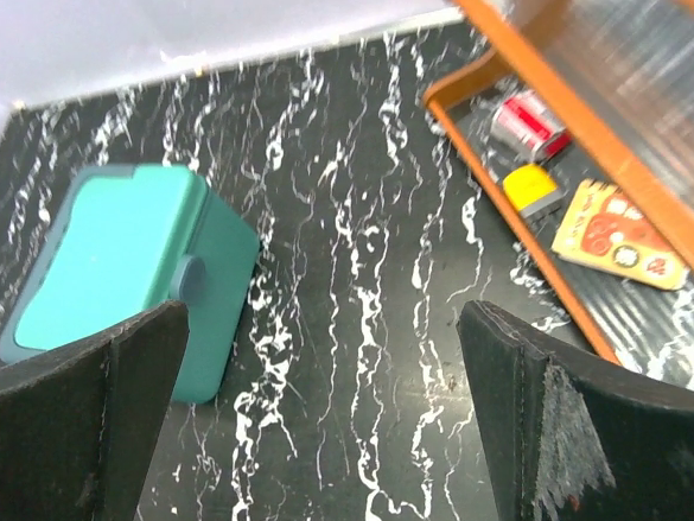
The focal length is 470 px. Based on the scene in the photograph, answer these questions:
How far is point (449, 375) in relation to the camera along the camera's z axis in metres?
0.440

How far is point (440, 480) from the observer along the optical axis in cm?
40.8

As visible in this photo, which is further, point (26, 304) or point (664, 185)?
point (26, 304)

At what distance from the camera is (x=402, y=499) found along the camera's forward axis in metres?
0.412

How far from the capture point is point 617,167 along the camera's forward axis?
0.304 metres

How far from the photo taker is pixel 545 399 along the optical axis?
0.090m

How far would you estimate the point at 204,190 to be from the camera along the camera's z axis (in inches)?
17.69

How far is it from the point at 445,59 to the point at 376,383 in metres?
0.412

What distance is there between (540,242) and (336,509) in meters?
0.318

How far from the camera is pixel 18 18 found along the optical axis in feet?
2.292

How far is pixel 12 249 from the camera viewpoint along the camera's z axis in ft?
2.308

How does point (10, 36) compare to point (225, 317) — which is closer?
point (225, 317)

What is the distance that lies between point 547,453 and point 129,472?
9.2cm

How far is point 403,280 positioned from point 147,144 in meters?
0.463

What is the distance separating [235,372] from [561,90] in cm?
41.0

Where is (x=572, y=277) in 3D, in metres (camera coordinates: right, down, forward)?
(0.212, 0.016, 0.437)

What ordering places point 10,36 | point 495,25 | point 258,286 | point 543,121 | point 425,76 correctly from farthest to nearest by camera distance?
point 10,36 > point 425,76 > point 258,286 > point 543,121 > point 495,25

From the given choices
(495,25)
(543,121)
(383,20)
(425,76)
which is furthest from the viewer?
(383,20)

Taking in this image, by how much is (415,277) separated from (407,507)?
0.216 metres

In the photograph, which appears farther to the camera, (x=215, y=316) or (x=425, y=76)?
(x=425, y=76)

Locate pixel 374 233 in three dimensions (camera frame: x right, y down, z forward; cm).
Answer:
(3.1, -3.1, 52.5)

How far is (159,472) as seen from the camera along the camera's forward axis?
19.33 inches

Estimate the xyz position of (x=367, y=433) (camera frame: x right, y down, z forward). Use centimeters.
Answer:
(1.9, 16.4, 44.3)
